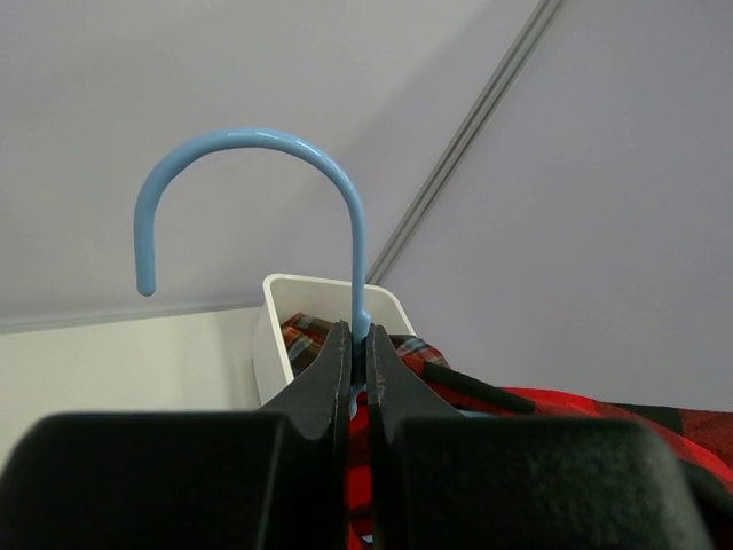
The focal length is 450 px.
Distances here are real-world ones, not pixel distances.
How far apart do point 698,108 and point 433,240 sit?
519 millimetres

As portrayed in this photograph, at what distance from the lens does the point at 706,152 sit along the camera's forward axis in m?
0.639

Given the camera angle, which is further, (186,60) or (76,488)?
(186,60)

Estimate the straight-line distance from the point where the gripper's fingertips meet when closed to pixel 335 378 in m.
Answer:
0.052

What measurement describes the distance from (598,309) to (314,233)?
539 mm

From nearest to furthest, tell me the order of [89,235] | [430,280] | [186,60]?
[186,60] < [89,235] < [430,280]

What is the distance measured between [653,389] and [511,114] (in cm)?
54.6

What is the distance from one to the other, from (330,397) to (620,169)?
2.581 feet

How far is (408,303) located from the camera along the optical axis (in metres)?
1.065

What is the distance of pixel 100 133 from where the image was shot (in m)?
0.544

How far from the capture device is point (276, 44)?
586mm

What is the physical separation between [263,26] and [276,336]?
417 mm

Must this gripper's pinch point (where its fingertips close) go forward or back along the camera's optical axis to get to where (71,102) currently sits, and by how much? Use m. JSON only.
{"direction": "forward", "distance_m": 0.355}

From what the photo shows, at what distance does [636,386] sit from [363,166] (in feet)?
1.966

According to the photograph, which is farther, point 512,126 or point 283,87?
point 512,126

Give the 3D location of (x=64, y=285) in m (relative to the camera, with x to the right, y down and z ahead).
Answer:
(-0.462, 0.010, 0.672)

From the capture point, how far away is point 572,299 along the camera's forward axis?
0.785m

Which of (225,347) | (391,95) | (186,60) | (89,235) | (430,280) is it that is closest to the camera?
(186,60)

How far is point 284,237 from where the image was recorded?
0.860 metres

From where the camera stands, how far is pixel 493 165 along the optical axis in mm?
889

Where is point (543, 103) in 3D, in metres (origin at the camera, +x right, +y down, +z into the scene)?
(0.321, -0.321, 0.812)

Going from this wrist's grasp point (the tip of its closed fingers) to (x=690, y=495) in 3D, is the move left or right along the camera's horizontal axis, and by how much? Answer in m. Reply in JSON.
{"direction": "right", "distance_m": 0.024}

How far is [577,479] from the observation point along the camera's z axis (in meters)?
0.031

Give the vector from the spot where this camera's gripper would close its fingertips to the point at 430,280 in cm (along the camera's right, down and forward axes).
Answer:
(14.2, -1.7, 86.7)

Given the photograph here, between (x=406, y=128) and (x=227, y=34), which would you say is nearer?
(x=227, y=34)

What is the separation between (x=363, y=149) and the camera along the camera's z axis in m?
0.807

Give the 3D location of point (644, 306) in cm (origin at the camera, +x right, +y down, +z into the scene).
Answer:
(43.9, 4.3, 70.3)
